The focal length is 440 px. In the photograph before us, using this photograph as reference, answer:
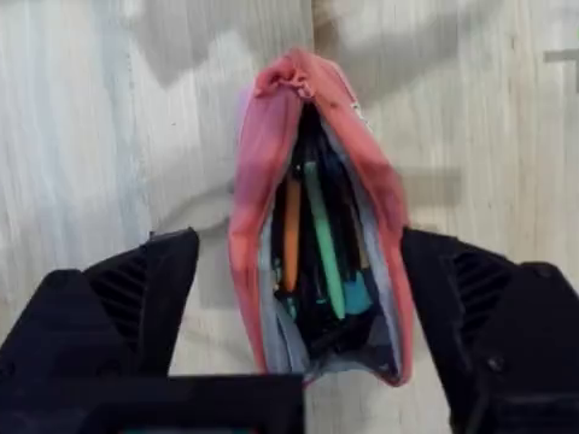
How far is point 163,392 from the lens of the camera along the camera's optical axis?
0.098m

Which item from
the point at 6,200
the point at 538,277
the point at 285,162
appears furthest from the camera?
the point at 6,200

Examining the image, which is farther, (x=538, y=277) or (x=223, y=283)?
(x=223, y=283)

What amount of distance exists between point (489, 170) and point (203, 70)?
229 mm

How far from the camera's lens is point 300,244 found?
315mm

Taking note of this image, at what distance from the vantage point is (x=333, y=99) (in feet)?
0.827

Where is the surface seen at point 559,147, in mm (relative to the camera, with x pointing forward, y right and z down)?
(330, 204, -53)

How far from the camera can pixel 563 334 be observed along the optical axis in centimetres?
11.5

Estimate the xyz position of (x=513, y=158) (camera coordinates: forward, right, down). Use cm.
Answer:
(33.2, 17.0, -4.5)

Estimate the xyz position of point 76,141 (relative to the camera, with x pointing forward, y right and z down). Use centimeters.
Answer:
(34.0, -16.3, -5.8)

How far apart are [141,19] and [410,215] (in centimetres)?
25.0

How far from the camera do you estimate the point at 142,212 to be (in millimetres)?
345

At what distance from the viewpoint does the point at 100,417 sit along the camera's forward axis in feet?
0.312

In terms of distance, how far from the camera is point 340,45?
0.325m

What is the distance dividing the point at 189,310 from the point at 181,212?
0.079 meters

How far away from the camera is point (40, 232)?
35.0cm

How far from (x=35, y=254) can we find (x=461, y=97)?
13.82 inches

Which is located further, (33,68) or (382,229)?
(33,68)

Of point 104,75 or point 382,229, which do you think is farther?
point 104,75

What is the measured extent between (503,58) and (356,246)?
179 millimetres

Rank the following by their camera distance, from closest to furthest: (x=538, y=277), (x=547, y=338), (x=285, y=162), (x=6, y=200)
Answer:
1. (x=547, y=338)
2. (x=538, y=277)
3. (x=285, y=162)
4. (x=6, y=200)

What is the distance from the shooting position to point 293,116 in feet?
0.795

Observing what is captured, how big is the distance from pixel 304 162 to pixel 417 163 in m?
0.095
